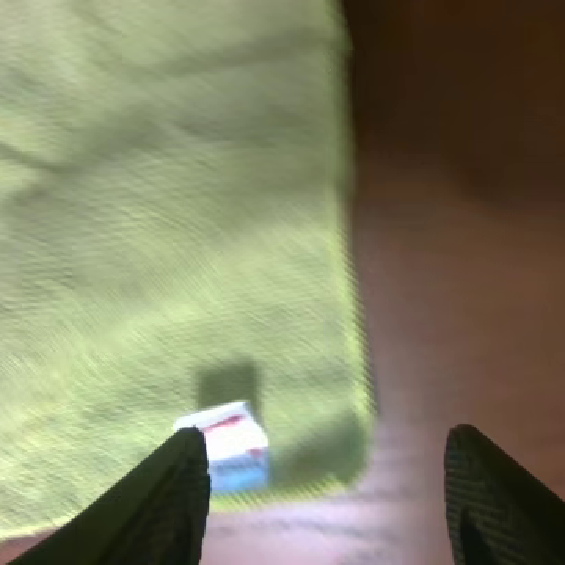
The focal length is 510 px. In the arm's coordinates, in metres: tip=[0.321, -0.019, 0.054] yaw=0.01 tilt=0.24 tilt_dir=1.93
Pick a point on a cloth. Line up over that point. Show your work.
Cloth: at (88, 281)
Going straight down, the gripper lands at: (336, 351)
Error right in the image: about -0.079 m
Error up in the image: about 0.020 m
Image right, in the arm's axes = (cos(yaw), sin(yaw)) = (cos(0.01), sin(0.01)) = (1.000, 0.010)
Image up, in the arm's axes = (-sin(yaw), cos(yaw)) = (-0.010, 1.000)
Move = error right * image right + error up * image up = -0.079 * (1.000, 0.010) + 0.020 * (-0.010, 1.000) = (-0.079, 0.019) m
New position = tip + move = (0.321, -0.019) + (-0.079, 0.019) = (0.242, 0.000) m
Length of the move = sqrt((-0.079)^2 + 0.019^2) = 0.081 m
Lined up already (within 0.02 m)? 0.081 >= 0.02, so no
